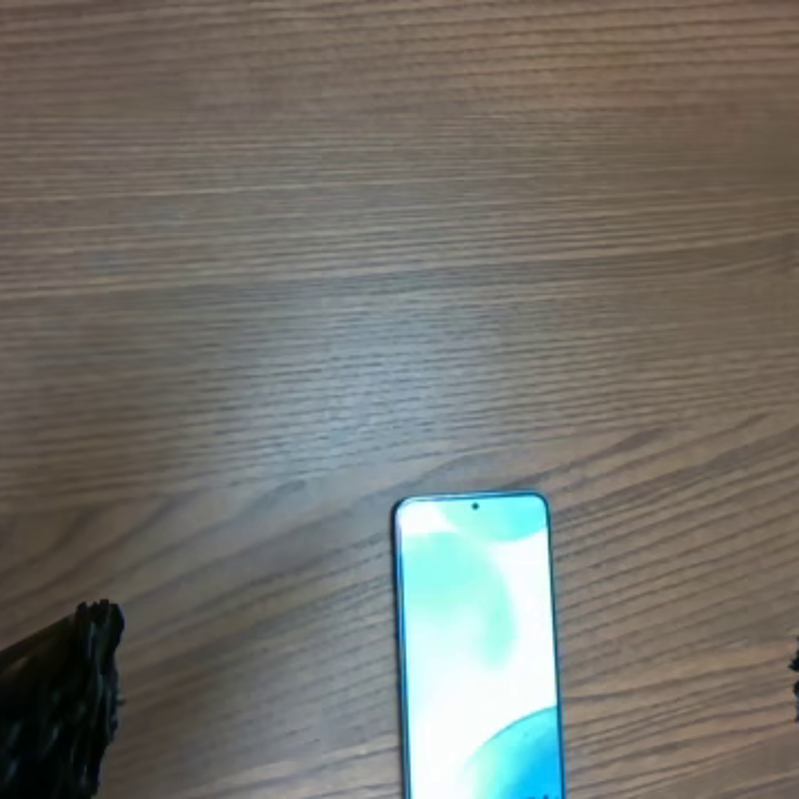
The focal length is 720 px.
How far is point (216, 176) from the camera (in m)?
0.328
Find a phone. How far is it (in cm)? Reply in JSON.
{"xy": [480, 711], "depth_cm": 32.8}
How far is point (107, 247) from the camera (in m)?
0.311
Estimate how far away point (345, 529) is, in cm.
32.7
